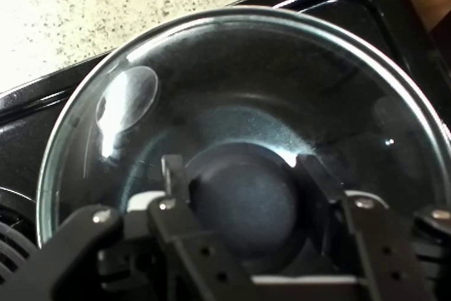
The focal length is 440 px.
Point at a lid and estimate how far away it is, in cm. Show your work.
Position in the image: (246, 86)
Edge pixels: (40, 177), (419, 90)
Apparent span = sqrt((419 - 40)^2 + (177 - 90)^2) = 389 px
Actual span ≈ 17.9 cm
Depth = focal length * actual span / apparent span = 440 * 17.9 / 389 = 20.2 cm
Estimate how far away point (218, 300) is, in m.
0.08
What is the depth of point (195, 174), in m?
0.17
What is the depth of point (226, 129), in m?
0.21
